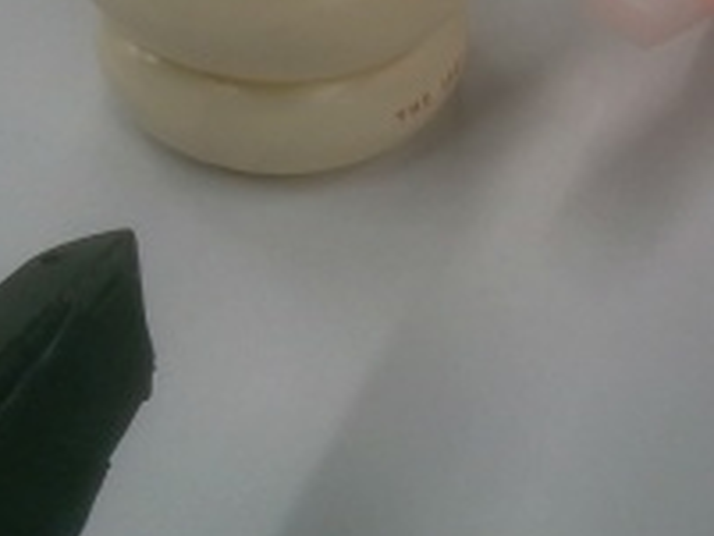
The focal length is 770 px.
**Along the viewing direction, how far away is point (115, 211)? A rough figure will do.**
~8 inches.

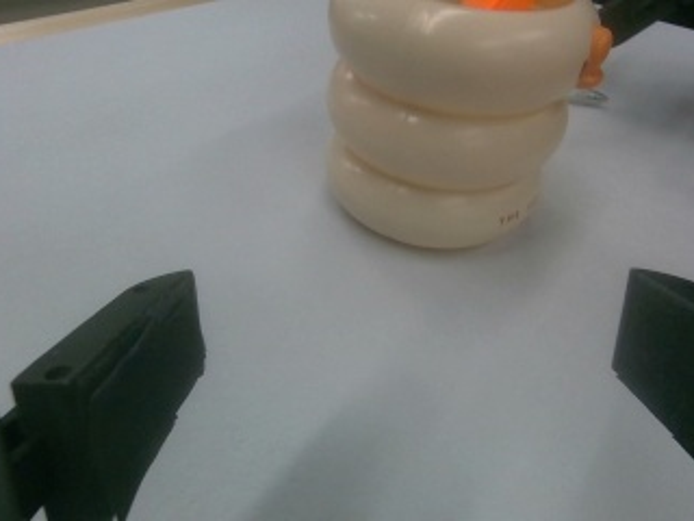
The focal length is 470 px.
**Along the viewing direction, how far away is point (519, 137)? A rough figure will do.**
~7 inches.

